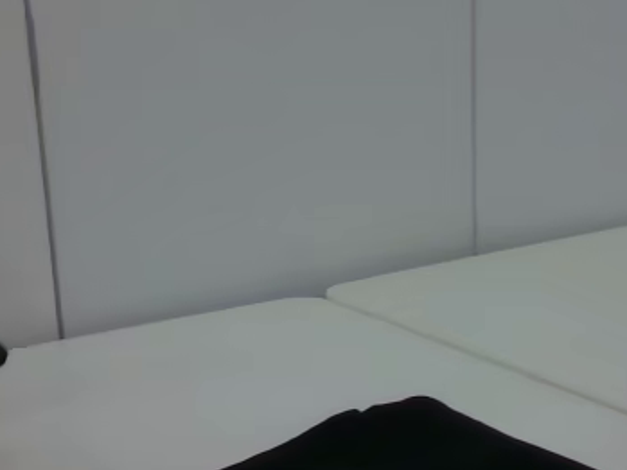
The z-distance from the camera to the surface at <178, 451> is 22.5 in.
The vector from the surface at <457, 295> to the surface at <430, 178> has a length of 5.2 in.
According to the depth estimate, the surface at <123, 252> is 31.8 in from the camera.
